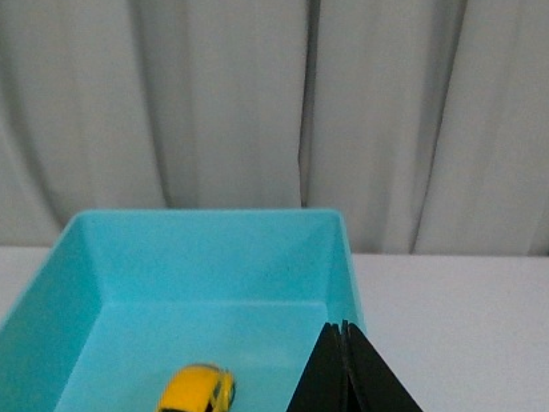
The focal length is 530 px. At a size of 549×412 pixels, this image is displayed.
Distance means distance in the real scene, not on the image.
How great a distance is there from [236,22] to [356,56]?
110 mm

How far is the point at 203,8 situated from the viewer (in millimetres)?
450

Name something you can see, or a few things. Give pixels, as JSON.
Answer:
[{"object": "turquoise bin", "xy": [203, 230]}]

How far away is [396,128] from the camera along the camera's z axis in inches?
20.23

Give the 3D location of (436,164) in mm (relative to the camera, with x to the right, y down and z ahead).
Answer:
(161, -41, 527)

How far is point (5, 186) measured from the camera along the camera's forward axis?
56.3 cm

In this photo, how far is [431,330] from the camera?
48.4 cm

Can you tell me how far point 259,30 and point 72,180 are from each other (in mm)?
260

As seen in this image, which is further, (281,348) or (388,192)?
(388,192)

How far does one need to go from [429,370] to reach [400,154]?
0.207 metres

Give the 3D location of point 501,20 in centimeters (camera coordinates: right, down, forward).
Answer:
(19.0, -15.5, 44.1)

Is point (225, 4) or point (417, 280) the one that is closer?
point (225, 4)

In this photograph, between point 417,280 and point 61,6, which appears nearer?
point 61,6

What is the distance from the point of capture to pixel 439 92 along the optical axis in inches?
19.65

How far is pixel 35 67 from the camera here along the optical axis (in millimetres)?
501

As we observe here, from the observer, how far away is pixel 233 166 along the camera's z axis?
531 millimetres

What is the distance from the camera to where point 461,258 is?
0.586 meters

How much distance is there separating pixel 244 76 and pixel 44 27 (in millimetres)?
185
